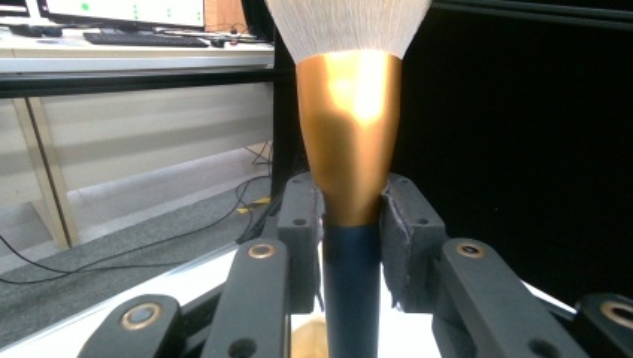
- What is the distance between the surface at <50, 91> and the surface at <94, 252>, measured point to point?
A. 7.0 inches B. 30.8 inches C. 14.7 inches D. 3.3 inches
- B
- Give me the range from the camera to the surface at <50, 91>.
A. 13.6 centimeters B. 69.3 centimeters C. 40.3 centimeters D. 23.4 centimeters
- B
